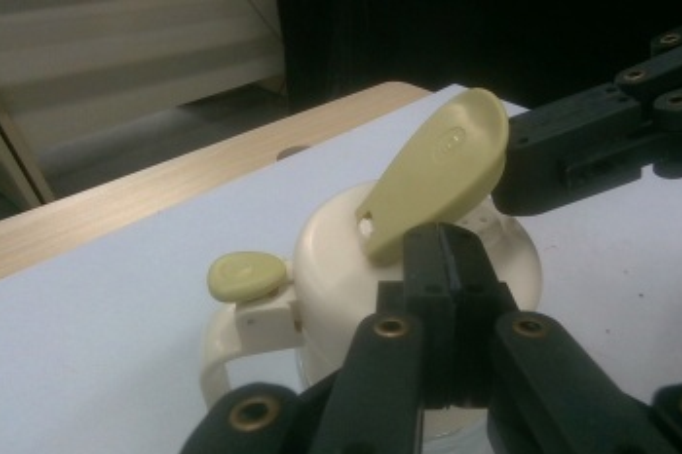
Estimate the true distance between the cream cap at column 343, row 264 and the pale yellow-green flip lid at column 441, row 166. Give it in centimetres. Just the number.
3.5

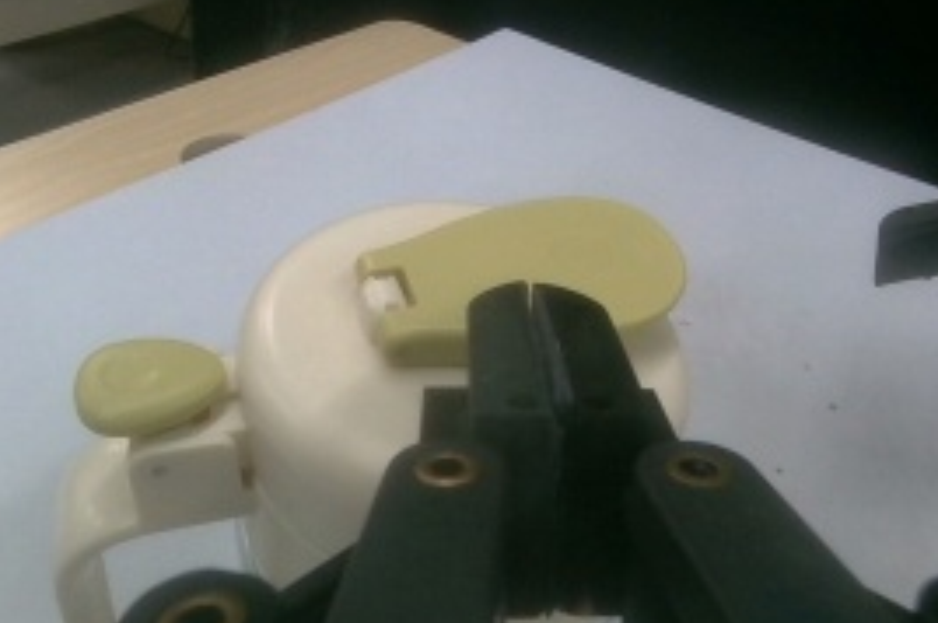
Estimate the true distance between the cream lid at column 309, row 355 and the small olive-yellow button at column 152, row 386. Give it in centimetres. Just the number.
2.3

